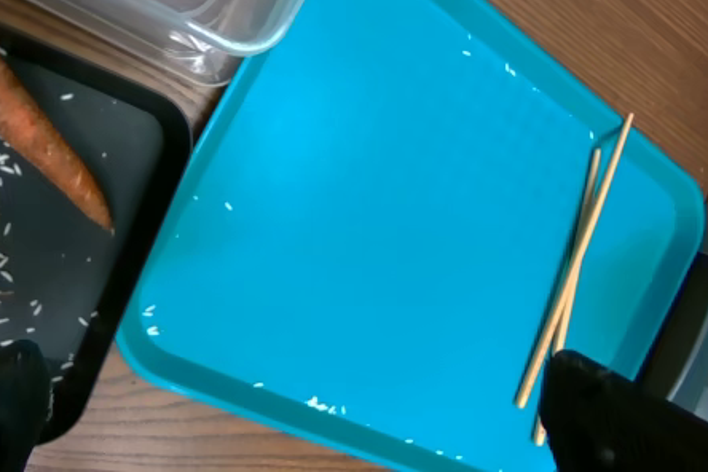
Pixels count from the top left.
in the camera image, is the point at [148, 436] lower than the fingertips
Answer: yes
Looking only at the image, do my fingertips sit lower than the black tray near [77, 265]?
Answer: yes
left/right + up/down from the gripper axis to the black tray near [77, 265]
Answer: left 12.1 centimeters; down 9.1 centimeters
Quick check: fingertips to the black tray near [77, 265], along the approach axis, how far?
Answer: 16.5 centimeters
